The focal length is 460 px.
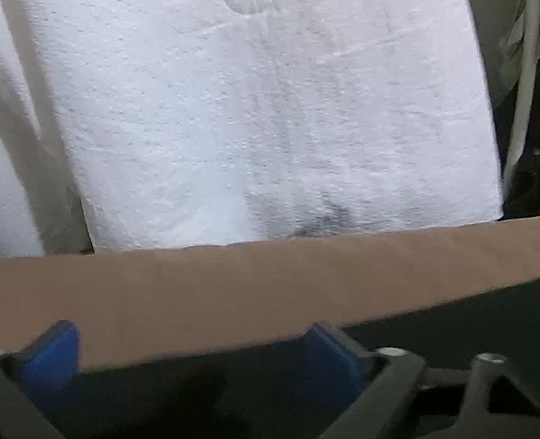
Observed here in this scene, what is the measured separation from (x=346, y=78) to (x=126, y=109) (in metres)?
0.21

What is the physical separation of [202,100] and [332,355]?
340 mm

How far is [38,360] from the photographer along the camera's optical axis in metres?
0.10

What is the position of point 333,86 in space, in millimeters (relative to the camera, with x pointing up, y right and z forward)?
(131, 66, 443)

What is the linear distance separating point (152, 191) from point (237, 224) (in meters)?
0.10

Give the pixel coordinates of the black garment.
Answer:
(244, 396)

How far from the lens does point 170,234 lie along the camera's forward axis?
1.497 ft

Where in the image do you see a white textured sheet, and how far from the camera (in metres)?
(152, 55), 0.390 metres

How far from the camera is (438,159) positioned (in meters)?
0.50

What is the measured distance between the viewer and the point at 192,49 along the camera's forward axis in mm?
398

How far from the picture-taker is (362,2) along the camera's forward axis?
41.4cm

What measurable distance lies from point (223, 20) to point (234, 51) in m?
0.03

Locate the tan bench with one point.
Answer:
[183,297]

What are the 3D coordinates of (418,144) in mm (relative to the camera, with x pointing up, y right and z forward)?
(83, 165, 487)

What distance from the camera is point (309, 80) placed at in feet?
1.43

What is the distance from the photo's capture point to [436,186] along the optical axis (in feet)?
1.67

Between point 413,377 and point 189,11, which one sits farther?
point 189,11

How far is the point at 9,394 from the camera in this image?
73 millimetres

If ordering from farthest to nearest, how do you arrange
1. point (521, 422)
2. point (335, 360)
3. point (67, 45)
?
point (67, 45) > point (335, 360) > point (521, 422)

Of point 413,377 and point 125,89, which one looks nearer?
point 413,377
